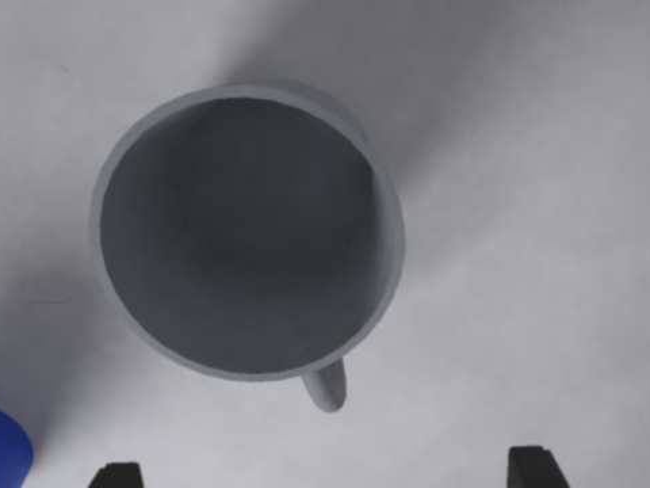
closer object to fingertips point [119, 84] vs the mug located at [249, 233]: The mug located at [249, 233].
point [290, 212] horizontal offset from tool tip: 2.1 centimetres left.
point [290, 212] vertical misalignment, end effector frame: 3.3 centimetres up.
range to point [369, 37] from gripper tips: 16.7 centimetres.
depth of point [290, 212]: 22.8 centimetres.
